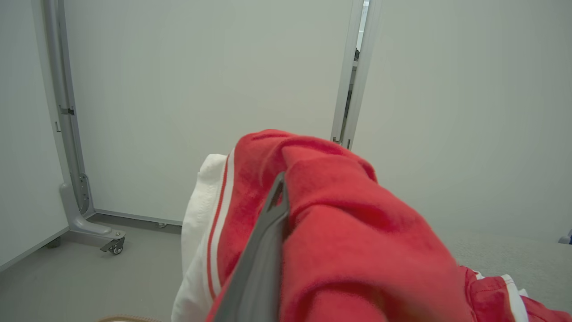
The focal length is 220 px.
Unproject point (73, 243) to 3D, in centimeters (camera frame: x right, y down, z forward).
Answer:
(-83.4, 32.7, 82.1)

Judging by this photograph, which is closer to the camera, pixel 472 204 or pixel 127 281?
pixel 127 281

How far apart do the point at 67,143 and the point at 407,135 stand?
1243mm

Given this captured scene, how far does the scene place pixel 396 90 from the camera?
2.336 ft

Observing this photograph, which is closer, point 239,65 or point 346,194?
point 346,194

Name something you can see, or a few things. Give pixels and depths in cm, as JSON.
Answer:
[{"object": "red fabric", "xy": [348, 214], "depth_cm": 7.3}]

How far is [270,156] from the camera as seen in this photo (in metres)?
0.110

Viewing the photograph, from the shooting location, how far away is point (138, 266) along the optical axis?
0.759 m

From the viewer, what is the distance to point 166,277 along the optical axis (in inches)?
28.81

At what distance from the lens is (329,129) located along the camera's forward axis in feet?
2.503

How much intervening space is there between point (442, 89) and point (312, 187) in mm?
832

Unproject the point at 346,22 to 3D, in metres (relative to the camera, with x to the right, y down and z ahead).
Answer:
(0.186, -0.423, 0.664)

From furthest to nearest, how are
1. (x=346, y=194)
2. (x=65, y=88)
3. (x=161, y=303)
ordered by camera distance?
(x=65, y=88)
(x=161, y=303)
(x=346, y=194)

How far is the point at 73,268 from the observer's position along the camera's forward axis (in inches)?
28.12

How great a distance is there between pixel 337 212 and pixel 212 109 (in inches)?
30.38

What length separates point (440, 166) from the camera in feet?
2.519

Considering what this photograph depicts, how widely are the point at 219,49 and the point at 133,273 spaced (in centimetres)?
80.9

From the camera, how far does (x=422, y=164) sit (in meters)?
0.771
